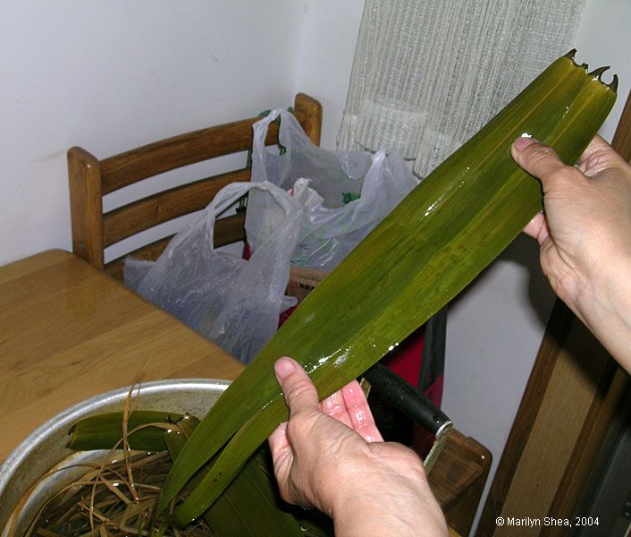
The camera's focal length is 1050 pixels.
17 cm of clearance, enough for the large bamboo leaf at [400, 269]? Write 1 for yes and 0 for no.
1

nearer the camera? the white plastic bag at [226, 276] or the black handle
The black handle

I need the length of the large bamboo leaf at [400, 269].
50.0 cm

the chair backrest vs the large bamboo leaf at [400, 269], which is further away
The chair backrest

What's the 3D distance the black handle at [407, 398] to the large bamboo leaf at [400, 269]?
11.8 cm

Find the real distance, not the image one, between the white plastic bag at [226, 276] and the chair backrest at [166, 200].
14.6 cm

